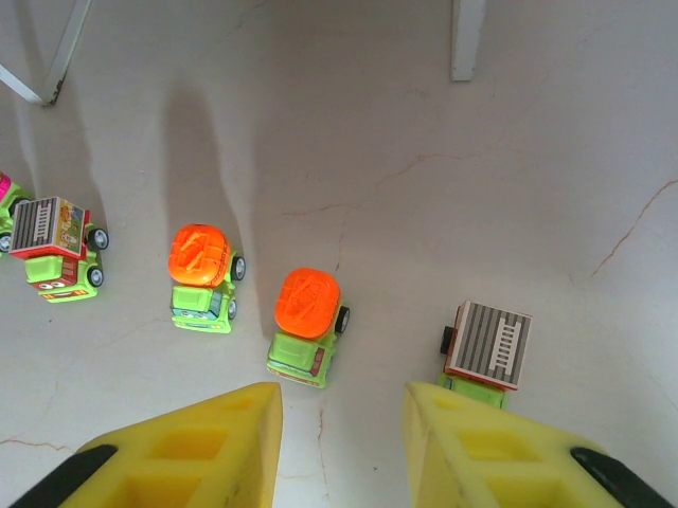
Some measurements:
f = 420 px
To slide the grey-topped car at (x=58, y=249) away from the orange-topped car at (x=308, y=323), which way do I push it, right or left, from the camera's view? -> Left
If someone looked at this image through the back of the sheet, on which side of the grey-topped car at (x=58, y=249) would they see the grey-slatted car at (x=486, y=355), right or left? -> Left
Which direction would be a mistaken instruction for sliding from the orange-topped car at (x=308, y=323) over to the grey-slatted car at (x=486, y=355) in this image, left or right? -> Left
